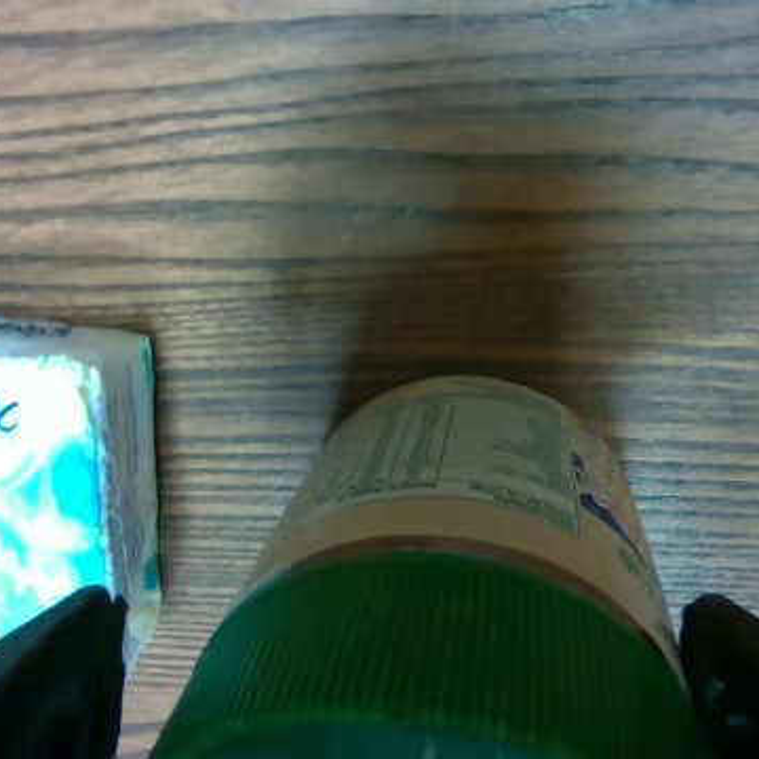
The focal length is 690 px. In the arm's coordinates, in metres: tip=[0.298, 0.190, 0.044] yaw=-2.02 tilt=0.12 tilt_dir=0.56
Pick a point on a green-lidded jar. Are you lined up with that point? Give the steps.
Green-lidded jar: at (448, 623)
Where the gripper would land: (446, 456)
Offset right in the image ≈ 0.005 m
Offset up in the image ≈ 0.019 m, ignoring height (the point only appears below the landing spot because of the viewpoint)
Image right, in the arm's axes = (cos(yaw), sin(yaw)) = (cos(-2.02), sin(-2.02)) = (-0.434, -0.901)
Image up, in the arm's axes = (-sin(yaw), cos(yaw)) = (0.901, -0.434)
Move = offset right * image right + offset up * image up = 0.005 * (-0.434, -0.901) + 0.019 * (0.901, -0.434) = (0.015, -0.013) m
New position = tip + move = (0.298, 0.190) + (0.015, -0.013) = (0.313, 0.177) m
Distance to move = sqrt(0.015^2 + (-0.013)^2) = 0.01985 m
Lined up (within 0.02 m)? 0.01985 < 0.02, so yes
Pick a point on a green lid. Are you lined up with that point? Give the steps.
Green lid: at (395, 654)
Where the gripper would land: (446, 456)
Offset right in the image ≈ 0.000 m
Offset up in the image ≈ 0.019 m, ignoring height (the point only appears below the landing spot because of the viewpoint)
Image right, in the arm's axes = (cos(yaw), sin(yaw)) = (cos(-2.02), sin(-2.02)) = (-0.434, -0.901)
Image up, in the arm's axes = (-sin(yaw), cos(yaw)) = (0.901, -0.434)
Move = offset right * image right + offset up * image up = 0.000 * (-0.434, -0.901) + 0.019 * (0.901, -0.434) = (0.017, -0.008) m
New position = tip + move = (0.298, 0.190) + (0.017, -0.008) = (0.315, 0.182) m
Distance to move = sqrt(0.017^2 + (-0.008)^2) = 0.019 m
Lined up (within 0.02 m)? 0.019 < 0.02, so yes
